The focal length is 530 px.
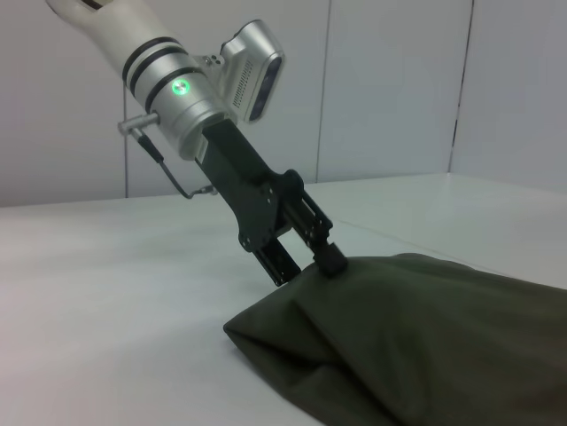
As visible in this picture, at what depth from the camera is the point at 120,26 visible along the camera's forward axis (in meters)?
0.44

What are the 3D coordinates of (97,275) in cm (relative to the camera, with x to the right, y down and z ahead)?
(-18.4, 5.9, 52.1)

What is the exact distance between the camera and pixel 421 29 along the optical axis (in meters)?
1.18

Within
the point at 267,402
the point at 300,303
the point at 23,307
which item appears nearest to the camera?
the point at 267,402

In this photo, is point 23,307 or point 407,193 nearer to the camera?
point 23,307

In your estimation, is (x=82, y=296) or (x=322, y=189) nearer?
(x=82, y=296)

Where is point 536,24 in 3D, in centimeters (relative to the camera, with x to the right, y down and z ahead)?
(51.4, -39.4, 112.5)

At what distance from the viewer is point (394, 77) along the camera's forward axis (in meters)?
1.17

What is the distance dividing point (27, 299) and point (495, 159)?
1062 millimetres

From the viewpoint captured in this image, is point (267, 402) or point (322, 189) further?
point (322, 189)

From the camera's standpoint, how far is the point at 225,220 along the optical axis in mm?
757

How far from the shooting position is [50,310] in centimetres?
43.7

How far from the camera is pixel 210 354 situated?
384mm

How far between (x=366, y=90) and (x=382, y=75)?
50mm

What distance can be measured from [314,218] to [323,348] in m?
0.09

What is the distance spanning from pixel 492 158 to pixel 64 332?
1074mm

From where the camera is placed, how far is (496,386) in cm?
33.3

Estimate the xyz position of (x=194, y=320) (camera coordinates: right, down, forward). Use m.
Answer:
(-0.076, 0.086, 0.434)

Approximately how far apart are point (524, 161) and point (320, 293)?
0.96 metres

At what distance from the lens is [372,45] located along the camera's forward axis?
3.671 ft

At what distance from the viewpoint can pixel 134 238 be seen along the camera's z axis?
648mm

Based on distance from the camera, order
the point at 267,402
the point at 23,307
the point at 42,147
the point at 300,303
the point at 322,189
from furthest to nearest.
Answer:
1. the point at 322,189
2. the point at 42,147
3. the point at 23,307
4. the point at 300,303
5. the point at 267,402

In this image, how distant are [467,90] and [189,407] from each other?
1140 mm
